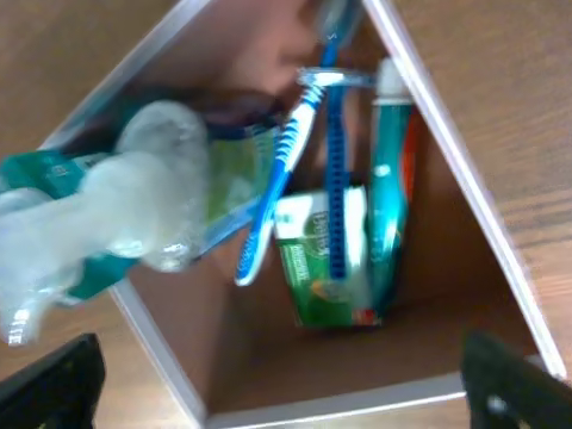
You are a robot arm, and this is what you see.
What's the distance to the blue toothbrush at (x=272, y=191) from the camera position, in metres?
The blue toothbrush at (x=272, y=191) sits about 0.232 metres away.
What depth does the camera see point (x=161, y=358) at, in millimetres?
I'd estimate 231 millimetres.
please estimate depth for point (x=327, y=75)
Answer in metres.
It's 0.214 metres away.
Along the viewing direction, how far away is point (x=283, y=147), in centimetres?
About 22.6 centimetres from the camera.
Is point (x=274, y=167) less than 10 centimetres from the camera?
No
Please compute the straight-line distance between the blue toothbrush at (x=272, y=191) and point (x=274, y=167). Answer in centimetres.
The distance is about 1.4 centimetres.
